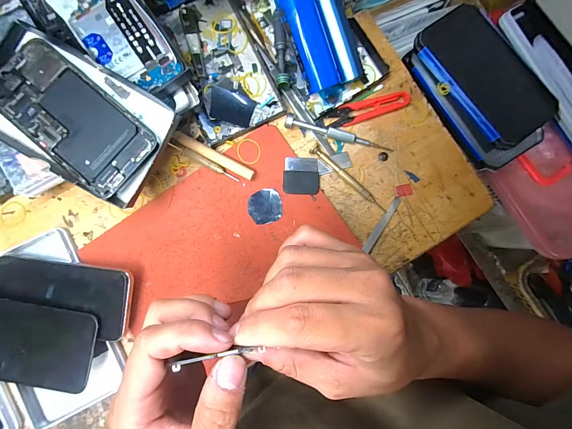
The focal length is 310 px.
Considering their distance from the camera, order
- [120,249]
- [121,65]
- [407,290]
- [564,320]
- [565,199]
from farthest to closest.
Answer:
1. [407,290]
2. [564,320]
3. [565,199]
4. [120,249]
5. [121,65]

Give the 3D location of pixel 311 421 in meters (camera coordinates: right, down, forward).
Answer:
(0.025, 0.206, 0.302)

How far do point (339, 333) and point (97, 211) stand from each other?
306mm

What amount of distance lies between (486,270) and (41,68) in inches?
26.23

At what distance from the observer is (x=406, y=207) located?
350 mm

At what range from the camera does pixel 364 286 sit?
0.169m

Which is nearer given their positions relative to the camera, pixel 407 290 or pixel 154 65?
pixel 154 65

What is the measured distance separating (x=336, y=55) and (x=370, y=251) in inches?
8.50

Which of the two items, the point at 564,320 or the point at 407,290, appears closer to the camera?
the point at 564,320

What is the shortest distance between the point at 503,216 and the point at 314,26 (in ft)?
1.131

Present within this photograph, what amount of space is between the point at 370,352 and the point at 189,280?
0.750ft

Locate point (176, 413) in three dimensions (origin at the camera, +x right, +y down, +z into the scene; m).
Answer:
(-0.066, 0.120, 0.183)

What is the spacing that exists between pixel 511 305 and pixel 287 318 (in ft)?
1.726

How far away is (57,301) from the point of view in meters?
0.306

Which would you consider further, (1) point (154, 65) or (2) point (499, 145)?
(2) point (499, 145)

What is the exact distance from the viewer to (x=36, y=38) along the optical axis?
0.288 m

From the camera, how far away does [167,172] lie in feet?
1.134

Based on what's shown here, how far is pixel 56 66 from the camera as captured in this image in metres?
0.286

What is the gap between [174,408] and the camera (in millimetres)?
183

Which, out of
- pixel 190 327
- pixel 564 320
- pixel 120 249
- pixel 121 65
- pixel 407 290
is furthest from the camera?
pixel 407 290

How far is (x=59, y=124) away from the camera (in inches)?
11.07

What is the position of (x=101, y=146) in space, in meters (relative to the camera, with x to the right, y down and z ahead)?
(-0.170, -0.062, 0.280)

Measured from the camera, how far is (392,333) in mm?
154
